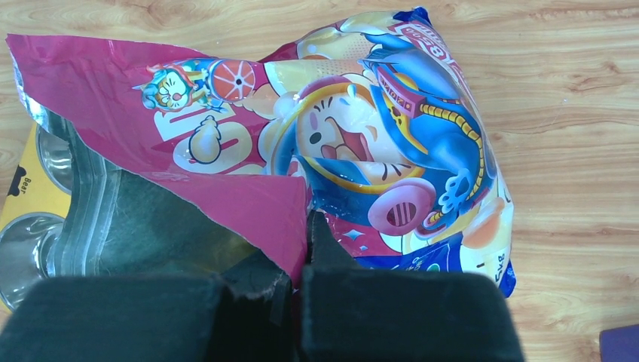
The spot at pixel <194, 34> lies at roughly 40.3 cm from the camera.
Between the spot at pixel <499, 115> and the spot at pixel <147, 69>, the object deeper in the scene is the spot at pixel <499, 115>.
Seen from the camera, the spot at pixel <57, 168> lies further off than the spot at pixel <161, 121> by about 23.3 cm.
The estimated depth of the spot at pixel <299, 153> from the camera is 15.6 cm.
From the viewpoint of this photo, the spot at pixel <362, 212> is 15.6 cm away.
